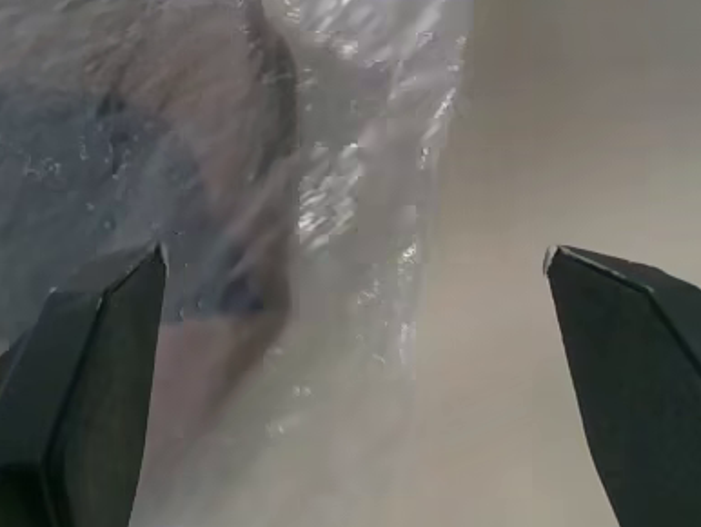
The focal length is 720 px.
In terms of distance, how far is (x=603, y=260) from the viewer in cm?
9.4

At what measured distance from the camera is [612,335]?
0.287 ft

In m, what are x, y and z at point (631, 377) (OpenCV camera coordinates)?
(0.031, 0.013, 0.083)

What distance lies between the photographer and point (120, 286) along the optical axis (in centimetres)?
8.0

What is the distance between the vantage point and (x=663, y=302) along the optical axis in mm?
79

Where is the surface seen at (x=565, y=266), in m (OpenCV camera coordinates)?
(0.030, 0.000, 0.102)

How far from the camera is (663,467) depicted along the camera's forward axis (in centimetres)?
7.6

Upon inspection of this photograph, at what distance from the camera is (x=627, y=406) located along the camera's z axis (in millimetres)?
84

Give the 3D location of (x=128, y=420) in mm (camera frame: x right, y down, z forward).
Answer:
(-25, 18, 79)

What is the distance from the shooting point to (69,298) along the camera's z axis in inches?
2.98

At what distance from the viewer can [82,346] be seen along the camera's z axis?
0.069m

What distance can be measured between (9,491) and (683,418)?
0.063 m

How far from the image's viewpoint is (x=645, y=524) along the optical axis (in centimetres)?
8.0
